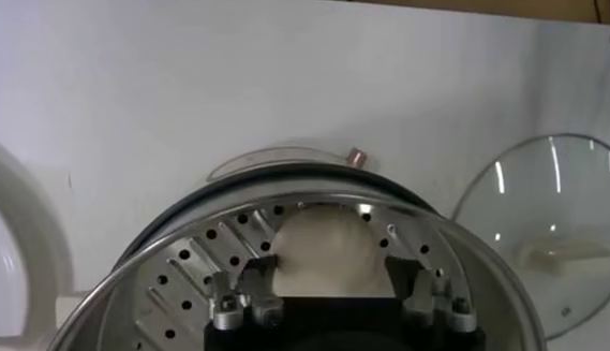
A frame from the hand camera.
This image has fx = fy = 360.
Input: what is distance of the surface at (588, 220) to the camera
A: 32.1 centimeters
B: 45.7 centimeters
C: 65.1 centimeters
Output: B: 45.7 centimeters
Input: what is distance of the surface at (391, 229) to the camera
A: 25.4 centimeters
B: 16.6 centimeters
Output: A: 25.4 centimeters
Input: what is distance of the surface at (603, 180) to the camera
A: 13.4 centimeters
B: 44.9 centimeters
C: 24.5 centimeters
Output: B: 44.9 centimeters
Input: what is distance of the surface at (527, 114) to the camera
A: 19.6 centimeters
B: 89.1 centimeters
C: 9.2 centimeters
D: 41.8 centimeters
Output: D: 41.8 centimeters
